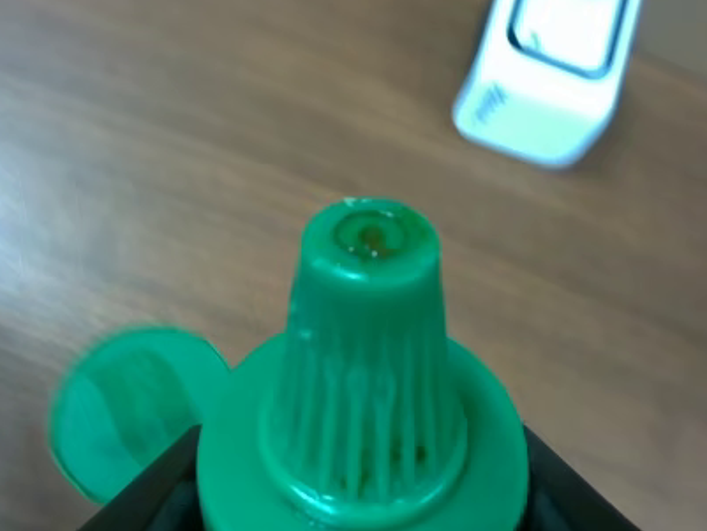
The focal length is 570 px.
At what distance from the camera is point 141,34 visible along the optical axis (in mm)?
368

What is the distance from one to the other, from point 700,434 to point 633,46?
1.016 feet

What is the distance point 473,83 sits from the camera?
353mm

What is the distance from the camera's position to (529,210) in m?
0.382

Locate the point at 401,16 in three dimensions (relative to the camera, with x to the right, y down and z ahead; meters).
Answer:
(0.036, -0.186, 0.424)

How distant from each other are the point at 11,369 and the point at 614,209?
14.97 inches

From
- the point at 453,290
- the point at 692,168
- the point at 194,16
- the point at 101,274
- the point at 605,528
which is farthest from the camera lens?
the point at 692,168

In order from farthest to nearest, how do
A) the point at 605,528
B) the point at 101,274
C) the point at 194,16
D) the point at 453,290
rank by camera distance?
the point at 194,16 → the point at 453,290 → the point at 101,274 → the point at 605,528

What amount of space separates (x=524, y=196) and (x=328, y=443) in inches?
13.60

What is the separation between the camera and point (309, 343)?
0.223 feet

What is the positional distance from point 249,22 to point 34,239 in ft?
0.662

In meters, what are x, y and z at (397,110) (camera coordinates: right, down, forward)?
(0.030, -0.106, 0.389)

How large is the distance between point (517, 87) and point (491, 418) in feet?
1.017

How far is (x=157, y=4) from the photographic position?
380 millimetres

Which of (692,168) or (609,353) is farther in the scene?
(692,168)

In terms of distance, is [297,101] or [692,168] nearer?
[297,101]

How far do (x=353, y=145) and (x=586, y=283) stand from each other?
17.6 centimetres

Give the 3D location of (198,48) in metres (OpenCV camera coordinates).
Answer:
(-0.102, -0.142, 0.373)

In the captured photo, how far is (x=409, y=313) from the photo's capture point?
0.214 feet

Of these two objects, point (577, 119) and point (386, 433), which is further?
point (577, 119)

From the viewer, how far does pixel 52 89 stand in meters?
0.340

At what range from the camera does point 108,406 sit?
20.4 cm

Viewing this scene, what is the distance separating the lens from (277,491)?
7.1 cm
